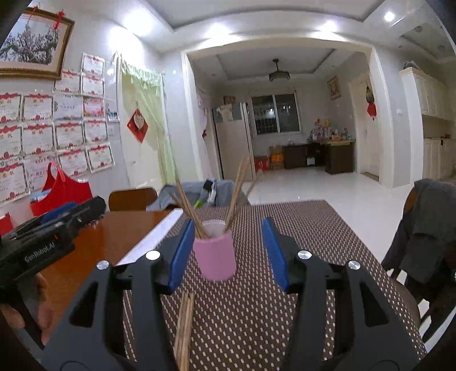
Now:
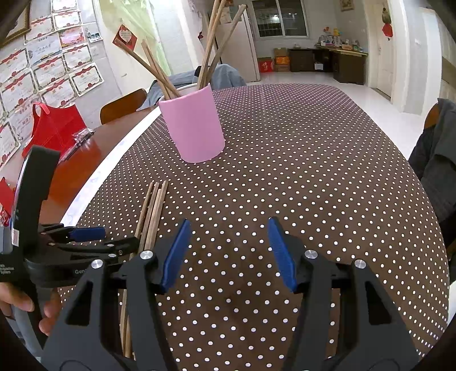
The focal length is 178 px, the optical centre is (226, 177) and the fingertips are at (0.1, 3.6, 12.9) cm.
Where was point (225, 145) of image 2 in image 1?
[236, 267]
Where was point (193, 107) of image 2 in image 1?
[218, 247]
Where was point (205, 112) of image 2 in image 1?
[226, 251]
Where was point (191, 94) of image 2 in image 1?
[218, 240]
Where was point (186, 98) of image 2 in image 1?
[213, 242]
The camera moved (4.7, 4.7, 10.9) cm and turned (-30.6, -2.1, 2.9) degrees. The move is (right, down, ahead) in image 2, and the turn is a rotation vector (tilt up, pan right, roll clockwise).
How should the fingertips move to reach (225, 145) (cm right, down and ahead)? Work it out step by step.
Match in image 1: (236, 267)
Lens distortion: too large to triangulate
Estimated depth ≈ 31.5 cm
Right of the camera = (x - centre x) · depth / focal length = (225 - 226) · 31.5 / 178 = -0.2 cm
Down from the camera = (y - centre y) · depth / focal length = (145 - 177) · 31.5 / 178 = -5.7 cm
From the fingertips = (right, down, depth) - fingertips = (-0.2, -5.7, 31.5) - (0.1, 3.6, 12.9) = (-0.3, -9.3, 18.6) cm
Is that point where the fingertips would close? no
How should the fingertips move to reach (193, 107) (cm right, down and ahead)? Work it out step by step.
Match in image 1: (218, 247)
Lens distortion: too large to triangulate
Estimated depth ≈ 22.5 cm
Right of the camera ≈ -4.5 cm
Down from the camera ≈ -9.5 cm
From the fingertips = (right, down, depth) - fingertips = (-4.5, -9.5, 22.5) - (0.1, 3.6, 12.9) = (-4.6, -13.1, 9.6) cm
Is that point where the fingertips would close? no
